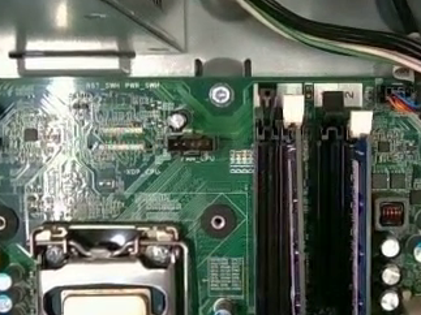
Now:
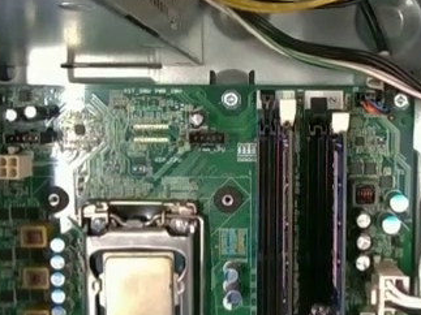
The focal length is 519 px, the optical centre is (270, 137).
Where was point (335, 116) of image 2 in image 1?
[355, 115]
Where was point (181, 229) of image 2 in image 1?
[160, 259]
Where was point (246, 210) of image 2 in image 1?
[242, 234]
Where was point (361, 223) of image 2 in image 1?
[388, 251]
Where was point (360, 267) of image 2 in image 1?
[386, 306]
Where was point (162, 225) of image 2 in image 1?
[135, 255]
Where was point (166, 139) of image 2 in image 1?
[139, 146]
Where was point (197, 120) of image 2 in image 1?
[178, 122]
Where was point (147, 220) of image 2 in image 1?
[117, 248]
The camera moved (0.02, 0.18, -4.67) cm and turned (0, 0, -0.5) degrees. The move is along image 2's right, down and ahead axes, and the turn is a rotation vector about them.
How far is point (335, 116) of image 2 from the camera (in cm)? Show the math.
Same point in image 1: (355, 115)
Lens distortion: small
With the camera's turn undone = (355, 115) rotated by (0, 0, 0.5) degrees = (355, 116)
Shift in x = 355 - 335 = 20 px
Pixels from centre = 355 - 270 = 85 px
Depth = (focal length * move right - pixels from centre * move ahead) / shift = (519 * 0.02 - 85 * (-4.67)) / 20 = (10.38 - (-396.95)) / 20 = 407.33 / 20 = 20.4 cm
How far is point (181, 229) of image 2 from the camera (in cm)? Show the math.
Same point in image 1: (160, 259)
Lens distortion: small
With the camera's turn undone = (160, 259) rotated by (0, 0, 0.5) degrees = (159, 258)
Shift in y = 258 - 229 = 29 px
Pixels from centre = 258 - 137 = 121 px
Depth = (focal length * move down - pixels from centre * move ahead) / shift = (519 * 0.18 - 121 * (-4.67)) / 29 = (93.42 - (-565.07)) / 29 = 658.49 / 29 = 22.7 cm
